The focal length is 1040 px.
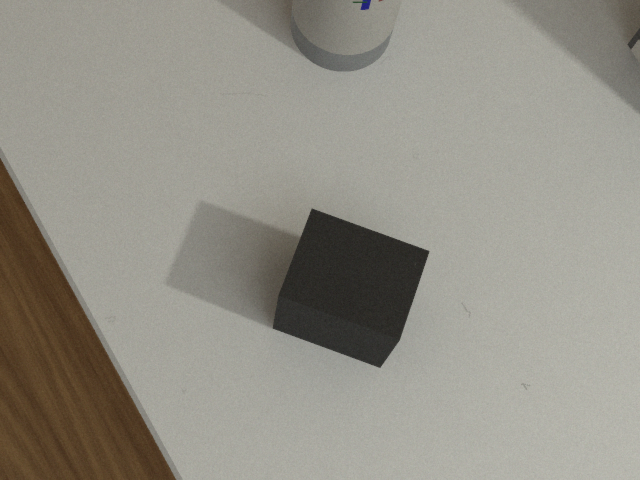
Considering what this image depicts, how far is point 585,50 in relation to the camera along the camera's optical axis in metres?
0.457

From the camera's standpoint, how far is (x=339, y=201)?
42.4 centimetres

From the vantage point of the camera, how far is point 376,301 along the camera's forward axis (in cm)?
36.1

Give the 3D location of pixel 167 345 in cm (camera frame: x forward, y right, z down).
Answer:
(40.0, -5.9, 4.1)

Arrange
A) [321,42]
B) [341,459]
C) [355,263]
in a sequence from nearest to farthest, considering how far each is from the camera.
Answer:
1. [355,263]
2. [341,459]
3. [321,42]

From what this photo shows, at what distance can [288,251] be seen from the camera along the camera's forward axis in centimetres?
41.6

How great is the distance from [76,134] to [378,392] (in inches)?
6.32

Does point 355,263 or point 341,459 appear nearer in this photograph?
point 355,263

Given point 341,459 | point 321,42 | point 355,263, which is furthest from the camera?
point 321,42

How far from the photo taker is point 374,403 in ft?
1.310

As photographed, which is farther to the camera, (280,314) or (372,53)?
(372,53)

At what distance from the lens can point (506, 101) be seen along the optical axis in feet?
1.461

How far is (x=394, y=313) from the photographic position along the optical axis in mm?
361

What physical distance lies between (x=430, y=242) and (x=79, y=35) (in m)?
0.171

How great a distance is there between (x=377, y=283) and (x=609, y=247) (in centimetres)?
11.9

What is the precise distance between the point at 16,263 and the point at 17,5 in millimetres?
624

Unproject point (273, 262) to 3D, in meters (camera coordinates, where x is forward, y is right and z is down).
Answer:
(0.414, -0.019, 0.009)

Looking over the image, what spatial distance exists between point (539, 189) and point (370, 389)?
11.2 centimetres

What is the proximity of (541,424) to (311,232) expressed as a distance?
121 millimetres

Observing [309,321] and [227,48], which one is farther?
[227,48]

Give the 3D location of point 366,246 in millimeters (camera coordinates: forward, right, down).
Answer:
(368, 16, 2)

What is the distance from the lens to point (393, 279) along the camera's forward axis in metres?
0.365

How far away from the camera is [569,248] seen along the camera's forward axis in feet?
1.399
